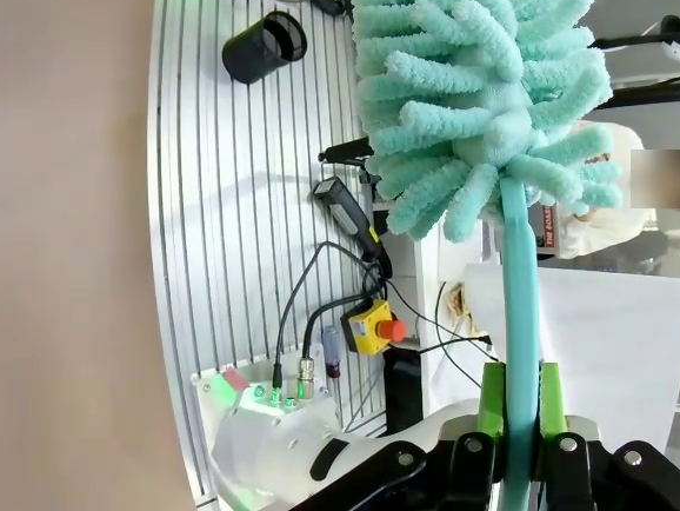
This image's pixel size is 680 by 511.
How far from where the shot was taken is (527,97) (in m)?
0.124

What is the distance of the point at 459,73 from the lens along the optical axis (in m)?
0.120

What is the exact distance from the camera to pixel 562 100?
0.123 metres

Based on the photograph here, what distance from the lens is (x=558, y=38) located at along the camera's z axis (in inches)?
4.79

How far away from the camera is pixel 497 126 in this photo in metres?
0.118

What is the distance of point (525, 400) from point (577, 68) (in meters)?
0.109

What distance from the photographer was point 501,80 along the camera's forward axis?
12.1 centimetres

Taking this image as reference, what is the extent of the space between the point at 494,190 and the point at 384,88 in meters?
0.048

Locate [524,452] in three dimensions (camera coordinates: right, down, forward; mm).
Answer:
(55, 58, 109)

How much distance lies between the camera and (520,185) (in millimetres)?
122

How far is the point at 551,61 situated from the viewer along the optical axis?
123 mm

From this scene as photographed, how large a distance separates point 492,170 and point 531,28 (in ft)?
0.183

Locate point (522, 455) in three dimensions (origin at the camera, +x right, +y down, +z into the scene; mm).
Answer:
(55, 58, 108)

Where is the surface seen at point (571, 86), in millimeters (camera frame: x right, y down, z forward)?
(77, -58, 121)

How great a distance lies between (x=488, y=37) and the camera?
113 mm
